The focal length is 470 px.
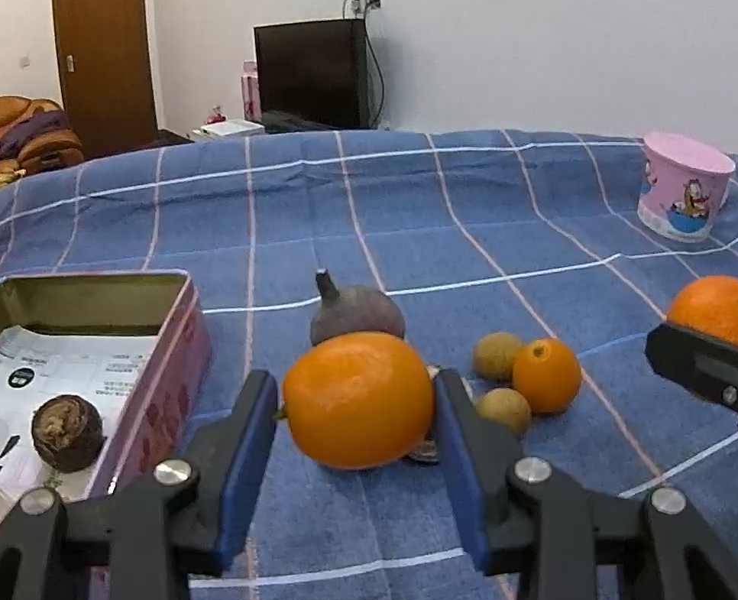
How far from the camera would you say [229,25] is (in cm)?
238.2

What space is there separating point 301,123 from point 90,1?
299.6 cm

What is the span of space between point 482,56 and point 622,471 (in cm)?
137.1

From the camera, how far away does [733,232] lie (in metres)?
0.373

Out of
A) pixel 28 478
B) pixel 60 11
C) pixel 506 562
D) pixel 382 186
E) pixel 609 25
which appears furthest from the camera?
pixel 60 11

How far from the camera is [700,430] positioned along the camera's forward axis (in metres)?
0.190

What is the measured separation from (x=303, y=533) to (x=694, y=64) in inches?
46.03

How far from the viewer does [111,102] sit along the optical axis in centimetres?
348.1

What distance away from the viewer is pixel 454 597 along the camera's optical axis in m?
0.140

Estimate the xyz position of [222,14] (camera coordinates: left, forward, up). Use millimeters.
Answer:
(902, 2397, 1757)

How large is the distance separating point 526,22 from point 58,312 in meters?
1.313

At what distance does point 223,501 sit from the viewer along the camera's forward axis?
74mm

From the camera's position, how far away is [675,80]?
836 millimetres

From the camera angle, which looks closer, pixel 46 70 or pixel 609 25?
pixel 609 25

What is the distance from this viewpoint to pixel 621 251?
0.355 metres

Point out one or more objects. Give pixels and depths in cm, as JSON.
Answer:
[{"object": "pink tin", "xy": [183, 354], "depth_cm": 21.4}, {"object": "blue checked tablecloth", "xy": [443, 216], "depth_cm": 41.1}]

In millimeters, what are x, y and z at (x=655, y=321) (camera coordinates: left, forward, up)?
(-190, 269, -17)

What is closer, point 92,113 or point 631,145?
point 631,145
